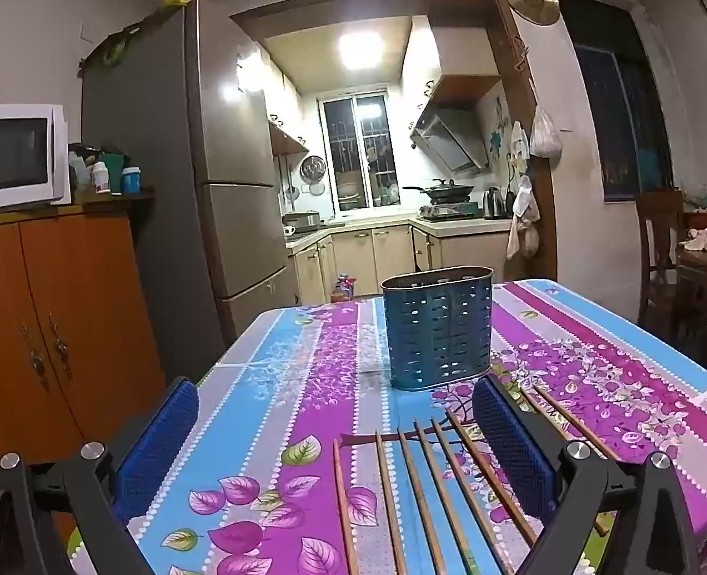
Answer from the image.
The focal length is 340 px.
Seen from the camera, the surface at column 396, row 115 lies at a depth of 138 inches.
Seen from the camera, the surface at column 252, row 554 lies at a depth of 8 inches.
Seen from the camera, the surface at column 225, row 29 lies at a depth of 37 inches.
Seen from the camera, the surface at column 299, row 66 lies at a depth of 104 inches.
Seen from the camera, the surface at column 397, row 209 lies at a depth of 149 inches.
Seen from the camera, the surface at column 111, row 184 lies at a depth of 30 inches.
